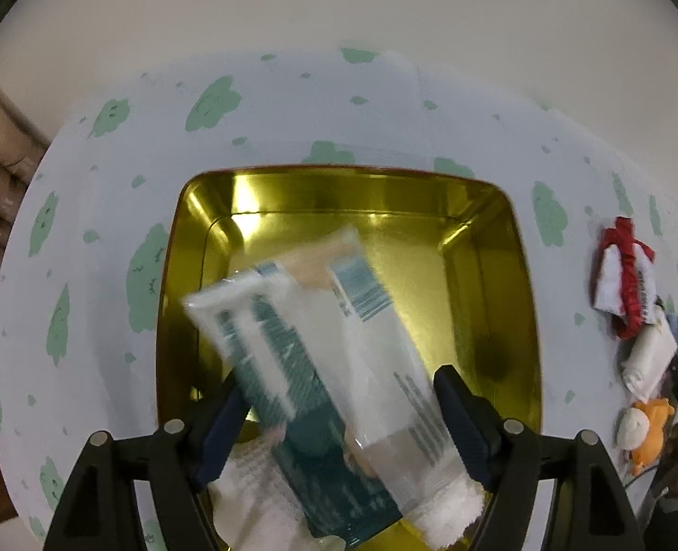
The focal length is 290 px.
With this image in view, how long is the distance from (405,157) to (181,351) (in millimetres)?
184

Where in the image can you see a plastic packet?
(310, 339)

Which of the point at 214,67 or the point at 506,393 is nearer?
the point at 506,393

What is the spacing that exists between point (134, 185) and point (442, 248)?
0.746 feet

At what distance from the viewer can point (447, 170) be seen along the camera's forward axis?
0.189 meters

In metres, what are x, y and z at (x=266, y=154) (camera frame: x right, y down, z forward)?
(-0.050, -0.084, 0.184)

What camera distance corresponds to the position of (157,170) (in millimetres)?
177

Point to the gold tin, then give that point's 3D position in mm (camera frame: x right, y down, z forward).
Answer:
[522,301], at (95, 13, 128)

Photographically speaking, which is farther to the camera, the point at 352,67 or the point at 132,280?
the point at 352,67

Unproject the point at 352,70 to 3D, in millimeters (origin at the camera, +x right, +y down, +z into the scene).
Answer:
(11, -182, 209)

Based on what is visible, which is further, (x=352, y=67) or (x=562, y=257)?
(x=352, y=67)

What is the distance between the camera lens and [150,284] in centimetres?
15.6

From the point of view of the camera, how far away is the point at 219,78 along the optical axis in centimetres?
20.3

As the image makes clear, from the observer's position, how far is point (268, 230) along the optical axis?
0.541 ft

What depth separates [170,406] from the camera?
99 mm

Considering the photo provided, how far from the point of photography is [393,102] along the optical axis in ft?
0.663

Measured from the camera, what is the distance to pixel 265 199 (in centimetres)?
14.7

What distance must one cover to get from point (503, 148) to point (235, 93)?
0.756ft

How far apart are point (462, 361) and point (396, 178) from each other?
11.1 centimetres
